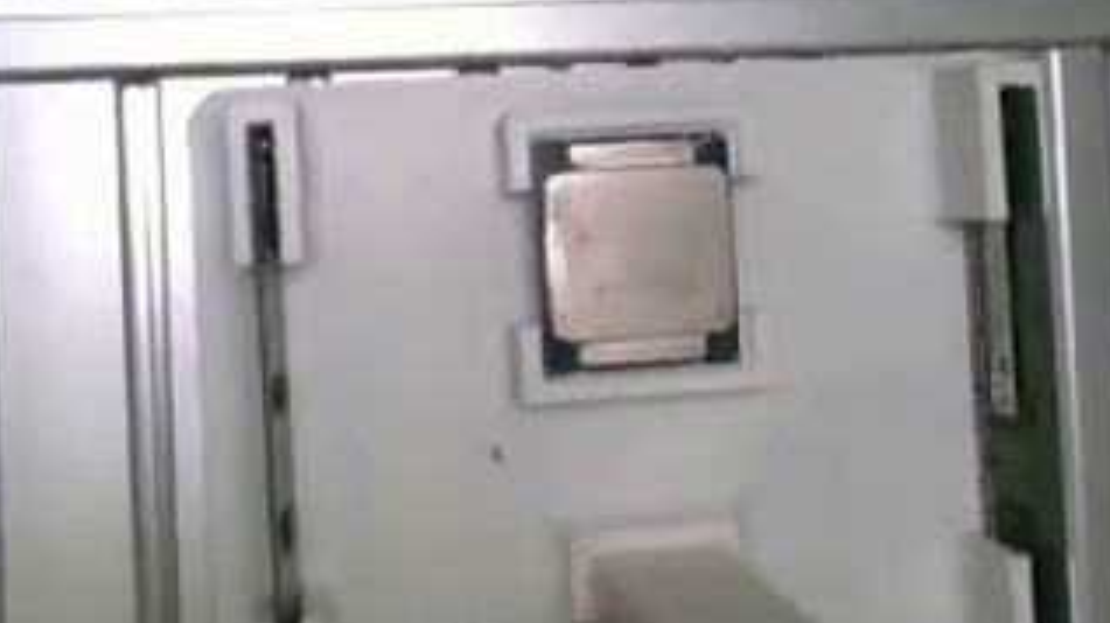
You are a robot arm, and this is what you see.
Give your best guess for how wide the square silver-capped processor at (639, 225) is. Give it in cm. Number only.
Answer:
4.3
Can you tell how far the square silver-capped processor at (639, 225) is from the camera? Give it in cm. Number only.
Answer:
30.7
